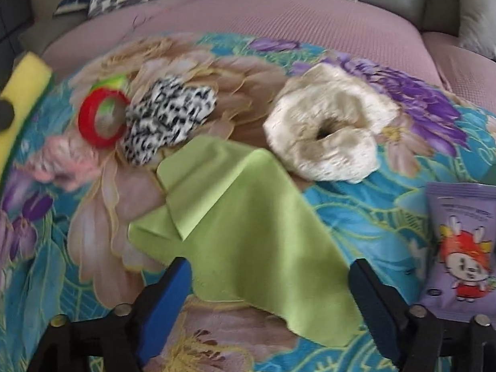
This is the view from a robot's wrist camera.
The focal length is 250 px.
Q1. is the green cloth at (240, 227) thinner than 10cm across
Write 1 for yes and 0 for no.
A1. 1

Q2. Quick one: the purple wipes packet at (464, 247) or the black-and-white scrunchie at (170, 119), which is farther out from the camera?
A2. The black-and-white scrunchie is further away.

